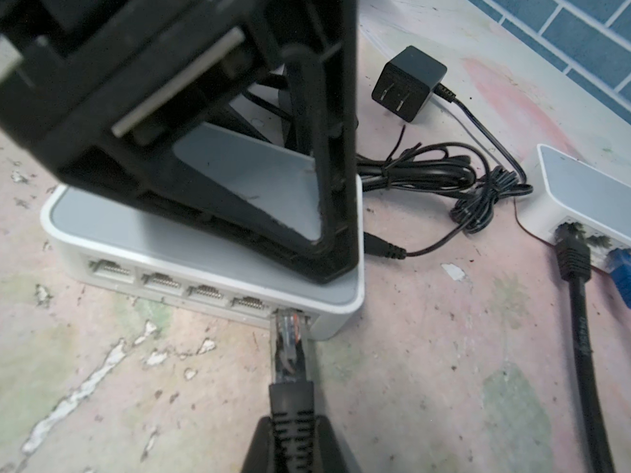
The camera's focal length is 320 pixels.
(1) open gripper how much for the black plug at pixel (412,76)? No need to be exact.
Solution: approx. 4 cm
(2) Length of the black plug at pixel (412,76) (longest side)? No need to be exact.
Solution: approx. 5 cm
